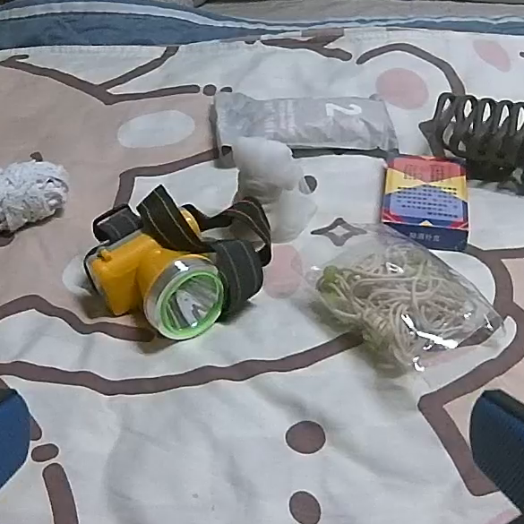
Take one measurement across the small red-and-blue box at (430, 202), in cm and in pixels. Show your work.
Real size ≈ 6.0 cm
Edge pixels: (383, 200), (468, 205)
Size in pixels = √((468 − 383)² + (205 − 200)²) = 85 px
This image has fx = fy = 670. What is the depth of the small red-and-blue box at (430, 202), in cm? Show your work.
Depth = focal length × real size / size in pixels = 670 × 6.0 / 85 = 47.3 cm
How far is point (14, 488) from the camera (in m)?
0.309
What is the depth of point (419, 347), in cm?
36.4
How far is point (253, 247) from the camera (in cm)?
40.7
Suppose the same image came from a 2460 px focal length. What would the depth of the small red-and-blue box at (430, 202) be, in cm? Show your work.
Depth = focal length × real size / size in pixels = 2460 × 6.0 / 85 = 173.6 cm
